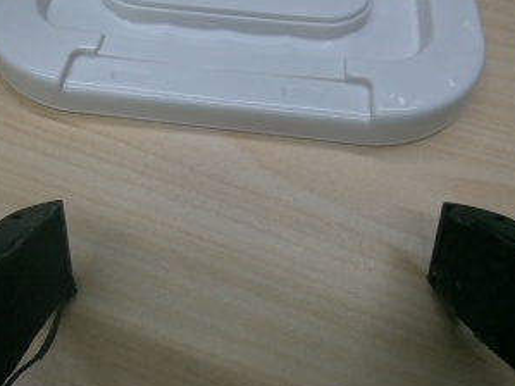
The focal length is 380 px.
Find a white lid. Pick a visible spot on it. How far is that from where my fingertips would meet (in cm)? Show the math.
Where the fingertips would meet: pixel (245, 211), depth ≈ 11.2 cm
White lid: pixel (341, 62), depth ≈ 11.9 cm
Ahead = object depth - fingertip depth = 11.9 - 11.2 = 0.7 cm
Right of the fingertips ≈ 3.1 cm
Down from the fingertips ≈ -4.7 cm
Straight-line distance = sqrt(ahead^2 + right^2 + down^2) = sqrt(0.7^2 + 3.1^2 + (-4.7)^2) = 5.7 cm
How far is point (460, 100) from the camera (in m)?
0.111
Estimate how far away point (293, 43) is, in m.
0.128
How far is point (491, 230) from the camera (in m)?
0.069
